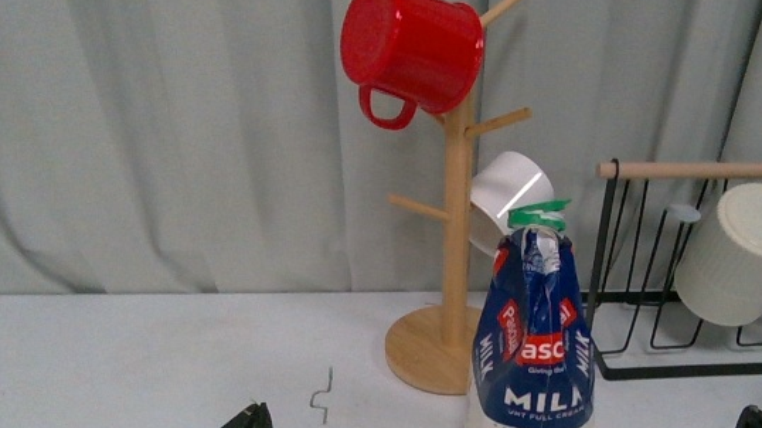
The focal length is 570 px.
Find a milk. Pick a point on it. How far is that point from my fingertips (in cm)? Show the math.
Where the fingertips would meet: pixel (491, 409), depth ≈ 10.2 cm
Milk: pixel (533, 387), depth ≈ 27.8 cm
Forward = object depth - fingertip depth = 27.8 - 10.2 = 17.6 cm
Right of the fingertips ≈ 3.6 cm
Down from the fingertips ≈ 2.6 cm
Distance = √(forward² + right² + down²) = √(17.6² + 3.6² + 2.6²) = 18.2 cm
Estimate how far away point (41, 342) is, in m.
0.544
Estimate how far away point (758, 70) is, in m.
0.499
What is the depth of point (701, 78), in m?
0.495
